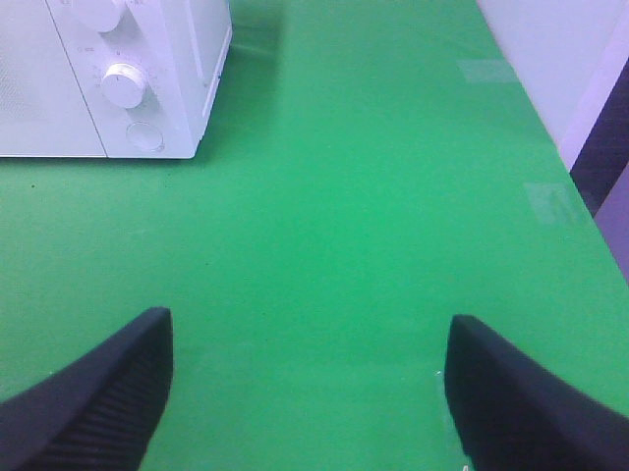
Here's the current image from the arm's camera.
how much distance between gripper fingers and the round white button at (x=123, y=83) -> 38.4 centimetres.
